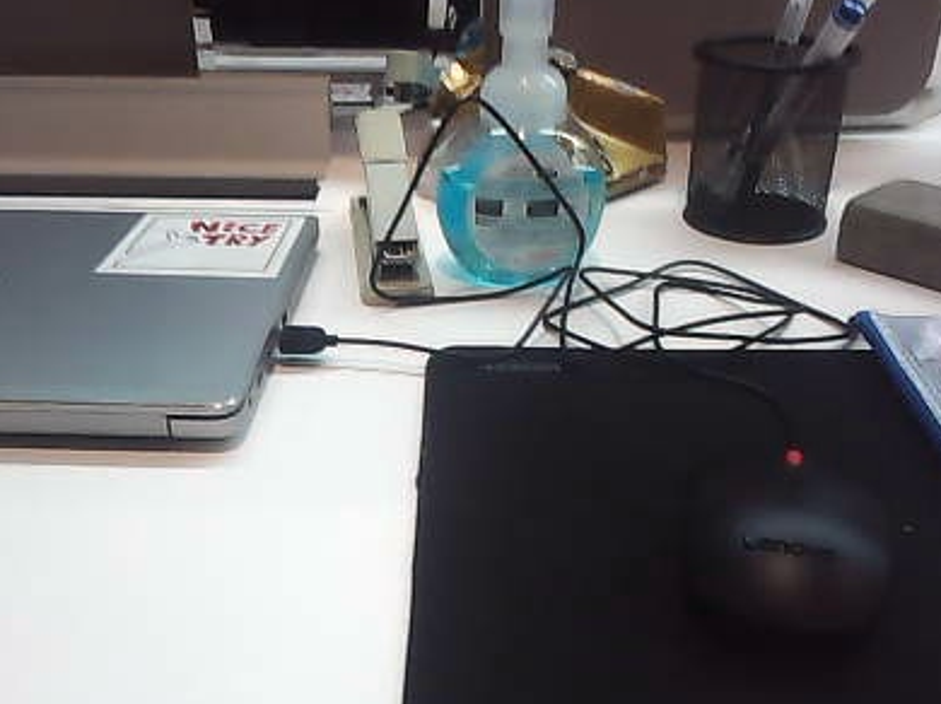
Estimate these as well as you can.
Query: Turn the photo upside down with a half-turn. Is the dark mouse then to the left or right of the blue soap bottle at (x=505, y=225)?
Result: left
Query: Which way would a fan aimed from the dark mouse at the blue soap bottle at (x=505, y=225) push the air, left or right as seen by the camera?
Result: left
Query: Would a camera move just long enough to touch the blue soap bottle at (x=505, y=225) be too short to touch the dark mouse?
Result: no
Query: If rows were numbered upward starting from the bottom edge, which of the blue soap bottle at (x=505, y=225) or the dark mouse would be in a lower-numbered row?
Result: the dark mouse
